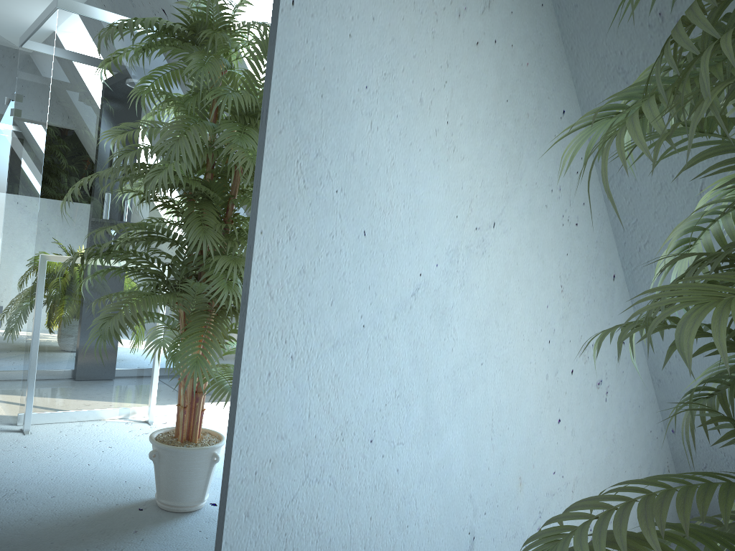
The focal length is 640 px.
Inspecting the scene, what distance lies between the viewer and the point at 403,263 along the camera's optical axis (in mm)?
1603

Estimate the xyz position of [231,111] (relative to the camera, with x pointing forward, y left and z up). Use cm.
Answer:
(130, 28, 34)

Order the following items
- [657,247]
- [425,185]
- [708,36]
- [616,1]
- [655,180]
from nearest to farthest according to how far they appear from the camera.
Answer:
[708,36], [425,185], [616,1], [655,180], [657,247]

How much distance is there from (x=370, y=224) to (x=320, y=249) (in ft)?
0.50

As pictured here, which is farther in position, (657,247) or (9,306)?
(657,247)

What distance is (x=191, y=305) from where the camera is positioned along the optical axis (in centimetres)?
129

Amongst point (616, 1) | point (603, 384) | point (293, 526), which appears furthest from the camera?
point (603, 384)

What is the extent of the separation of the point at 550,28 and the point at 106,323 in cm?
148

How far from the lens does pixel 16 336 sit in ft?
3.61

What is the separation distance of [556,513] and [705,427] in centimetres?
127

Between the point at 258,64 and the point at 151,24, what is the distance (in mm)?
225

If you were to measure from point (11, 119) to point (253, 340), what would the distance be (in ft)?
2.00

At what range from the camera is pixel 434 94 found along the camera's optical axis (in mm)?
1615

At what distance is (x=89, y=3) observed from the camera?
1.12m

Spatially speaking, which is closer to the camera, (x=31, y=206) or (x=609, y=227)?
(x=31, y=206)

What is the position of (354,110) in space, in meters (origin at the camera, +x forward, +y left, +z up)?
(1.47, 0.03, 0.38)

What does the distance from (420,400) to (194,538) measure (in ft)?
2.13

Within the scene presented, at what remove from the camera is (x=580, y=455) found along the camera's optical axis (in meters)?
2.17

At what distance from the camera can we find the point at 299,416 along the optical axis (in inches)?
57.3

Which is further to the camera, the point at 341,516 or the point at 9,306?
the point at 341,516

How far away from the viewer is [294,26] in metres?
1.36

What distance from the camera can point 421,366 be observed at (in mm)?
1676

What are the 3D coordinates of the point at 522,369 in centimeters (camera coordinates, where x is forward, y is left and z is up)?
(194, -47, -29)
